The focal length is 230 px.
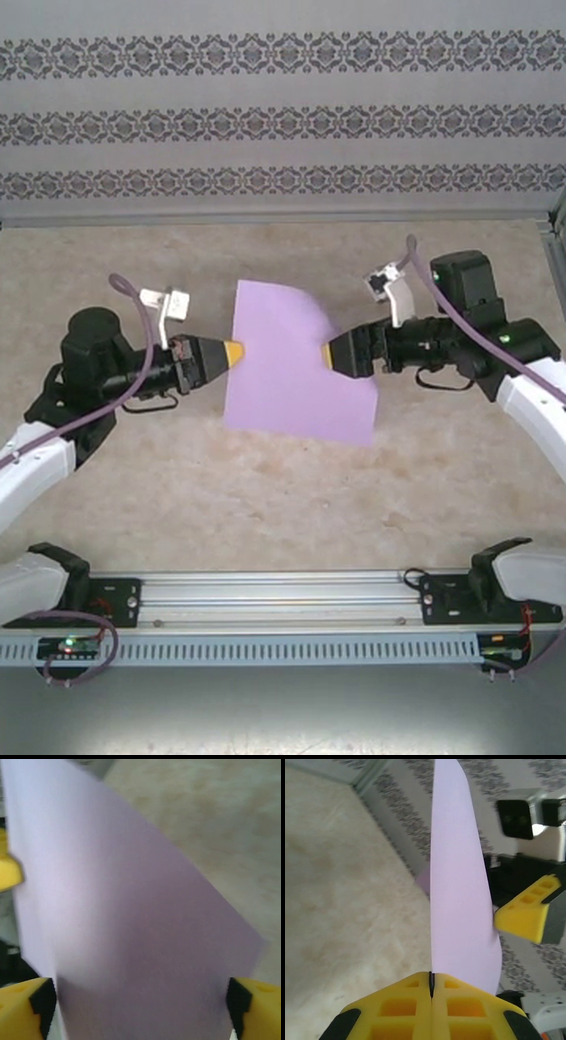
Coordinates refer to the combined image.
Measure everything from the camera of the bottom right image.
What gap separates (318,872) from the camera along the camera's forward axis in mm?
442

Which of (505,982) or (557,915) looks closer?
(557,915)

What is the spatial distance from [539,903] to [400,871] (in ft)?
1.800

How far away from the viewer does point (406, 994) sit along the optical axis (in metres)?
0.072

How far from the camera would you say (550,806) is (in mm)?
196

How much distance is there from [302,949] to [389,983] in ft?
0.543

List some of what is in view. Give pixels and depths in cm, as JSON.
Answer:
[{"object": "sheet", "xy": [457, 905], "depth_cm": 12.4}]

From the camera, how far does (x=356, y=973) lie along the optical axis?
0.383 metres

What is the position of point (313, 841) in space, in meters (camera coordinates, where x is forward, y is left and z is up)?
(0.476, 0.230, 0.118)

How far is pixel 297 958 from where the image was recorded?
12.75 inches

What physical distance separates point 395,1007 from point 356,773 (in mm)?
859

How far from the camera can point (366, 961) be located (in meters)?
0.414

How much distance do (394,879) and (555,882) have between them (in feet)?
1.622

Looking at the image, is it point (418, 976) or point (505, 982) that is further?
point (505, 982)

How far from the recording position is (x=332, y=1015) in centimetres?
31.8

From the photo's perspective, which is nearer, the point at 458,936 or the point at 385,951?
the point at 458,936

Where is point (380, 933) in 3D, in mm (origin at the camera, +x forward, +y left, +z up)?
(482, 93, -71)

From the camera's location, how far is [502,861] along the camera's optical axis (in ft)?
0.873
